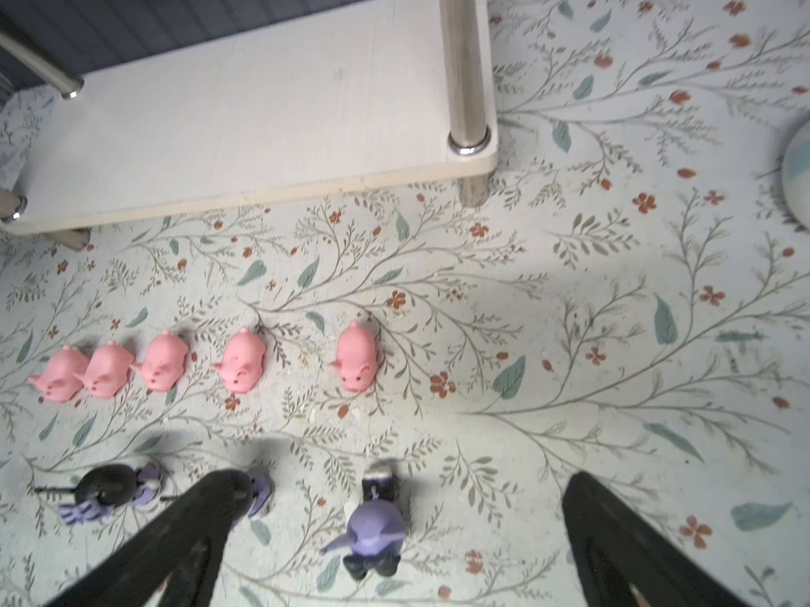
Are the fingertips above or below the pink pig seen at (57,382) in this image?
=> below
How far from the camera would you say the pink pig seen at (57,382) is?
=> 31.5 centimetres
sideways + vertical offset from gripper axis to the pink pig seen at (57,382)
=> left 31.4 centimetres, down 12.2 centimetres
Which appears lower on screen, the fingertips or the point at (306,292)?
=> the fingertips
